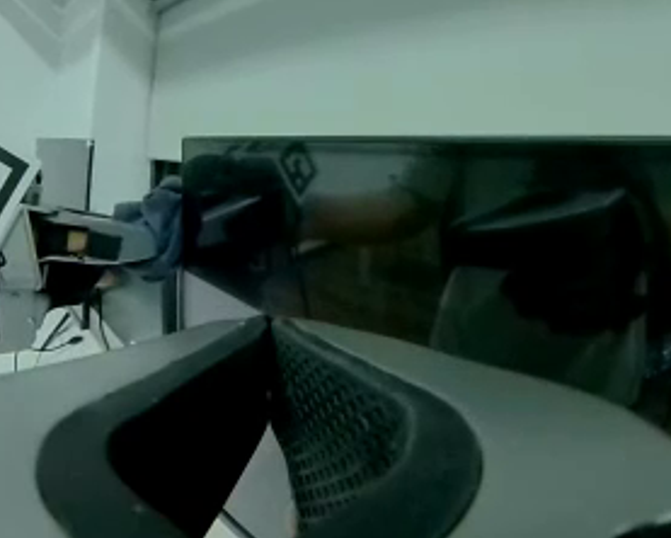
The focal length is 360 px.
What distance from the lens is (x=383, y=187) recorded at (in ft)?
0.506

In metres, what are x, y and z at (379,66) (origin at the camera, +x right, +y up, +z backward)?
(0.090, 0.358, -0.599)

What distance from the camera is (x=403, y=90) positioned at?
0.583 metres

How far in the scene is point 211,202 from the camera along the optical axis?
0.221 metres

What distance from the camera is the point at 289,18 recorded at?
0.693 meters

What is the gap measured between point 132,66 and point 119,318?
3.033ft

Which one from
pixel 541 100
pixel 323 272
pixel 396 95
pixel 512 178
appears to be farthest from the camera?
pixel 396 95

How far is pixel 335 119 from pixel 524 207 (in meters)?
0.611

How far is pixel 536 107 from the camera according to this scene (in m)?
0.471

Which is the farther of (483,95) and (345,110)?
(345,110)

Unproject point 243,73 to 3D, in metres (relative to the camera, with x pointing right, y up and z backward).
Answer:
(-0.228, 0.486, -0.814)

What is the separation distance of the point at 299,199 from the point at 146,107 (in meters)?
1.287

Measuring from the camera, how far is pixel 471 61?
0.506 m

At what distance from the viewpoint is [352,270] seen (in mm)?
171

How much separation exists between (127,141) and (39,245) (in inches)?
45.29

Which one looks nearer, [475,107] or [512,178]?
[512,178]

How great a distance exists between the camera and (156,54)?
1.084 meters

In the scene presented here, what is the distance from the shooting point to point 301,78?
70.7 centimetres

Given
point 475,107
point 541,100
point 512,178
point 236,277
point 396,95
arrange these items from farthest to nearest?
point 396,95, point 475,107, point 541,100, point 236,277, point 512,178

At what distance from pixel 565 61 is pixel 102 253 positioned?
59.9 cm

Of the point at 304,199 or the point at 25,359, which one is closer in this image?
the point at 304,199

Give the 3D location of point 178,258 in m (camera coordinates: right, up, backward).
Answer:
(-0.127, 0.004, -0.287)

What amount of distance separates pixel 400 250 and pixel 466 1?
55.2 centimetres
